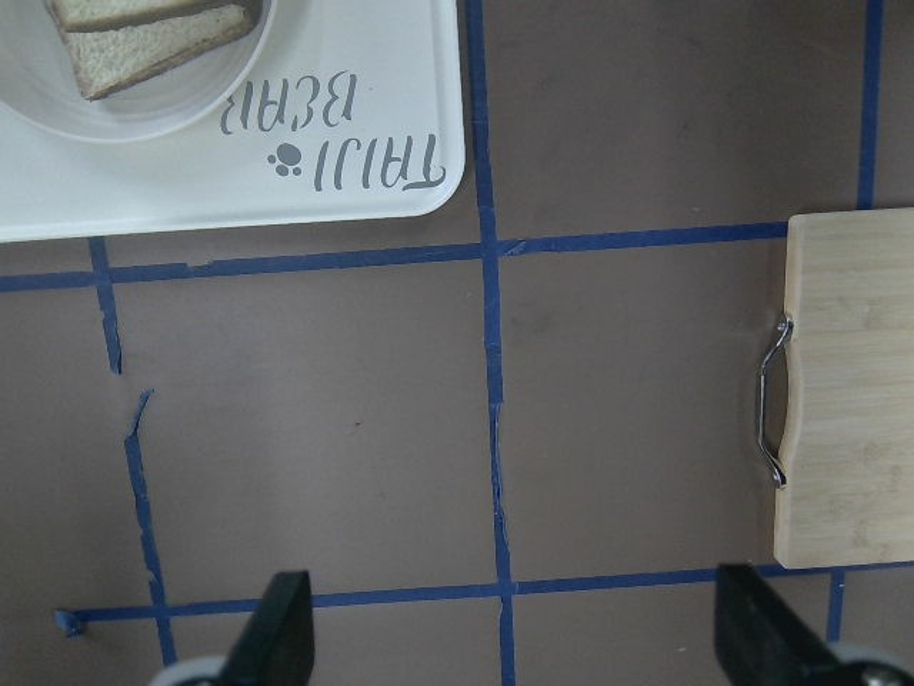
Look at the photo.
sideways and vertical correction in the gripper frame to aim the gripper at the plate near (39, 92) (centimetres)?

left by 26.6; up by 18.1

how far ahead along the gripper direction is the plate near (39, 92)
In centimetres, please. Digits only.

25.7

